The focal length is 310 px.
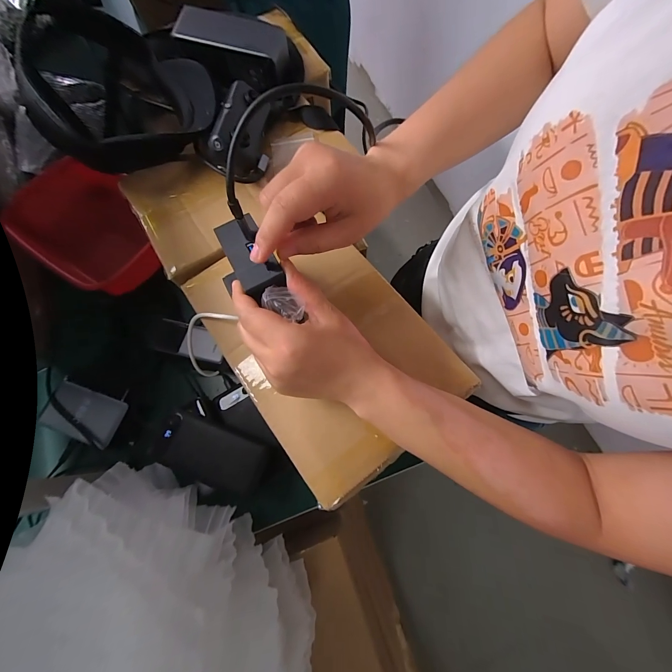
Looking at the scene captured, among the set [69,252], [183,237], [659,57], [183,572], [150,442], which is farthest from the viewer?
[69,252]

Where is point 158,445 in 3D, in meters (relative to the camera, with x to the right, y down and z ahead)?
(-0.232, 0.143, 0.401)

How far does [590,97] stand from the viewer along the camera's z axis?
6.01 inches

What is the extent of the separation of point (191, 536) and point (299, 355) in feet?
0.75

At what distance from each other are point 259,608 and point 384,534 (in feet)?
3.92

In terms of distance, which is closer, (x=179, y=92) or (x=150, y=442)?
(x=179, y=92)

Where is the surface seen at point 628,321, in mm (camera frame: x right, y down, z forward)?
(147, -7, 154)

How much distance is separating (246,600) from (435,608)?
1.19m

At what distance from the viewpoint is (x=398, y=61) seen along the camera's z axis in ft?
5.16

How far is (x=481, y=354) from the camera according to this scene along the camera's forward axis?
0.31m

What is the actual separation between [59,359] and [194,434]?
0.995 ft

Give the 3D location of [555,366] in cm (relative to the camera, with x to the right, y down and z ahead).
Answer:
(14.3, 2.0, 20.1)

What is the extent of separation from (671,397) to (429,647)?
4.339 feet

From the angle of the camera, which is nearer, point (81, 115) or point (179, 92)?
point (179, 92)

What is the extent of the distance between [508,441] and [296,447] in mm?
167

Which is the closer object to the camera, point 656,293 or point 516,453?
point 656,293

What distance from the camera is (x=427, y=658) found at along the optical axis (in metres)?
0.97

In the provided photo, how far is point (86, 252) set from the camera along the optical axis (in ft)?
1.86

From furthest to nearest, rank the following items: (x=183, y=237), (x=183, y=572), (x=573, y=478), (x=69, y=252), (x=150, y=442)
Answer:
(x=69, y=252) > (x=150, y=442) > (x=183, y=237) > (x=183, y=572) > (x=573, y=478)

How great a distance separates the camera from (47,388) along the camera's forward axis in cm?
47.8

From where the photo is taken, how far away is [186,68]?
0.35 m

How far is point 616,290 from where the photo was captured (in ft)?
0.52

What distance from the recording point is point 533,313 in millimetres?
213
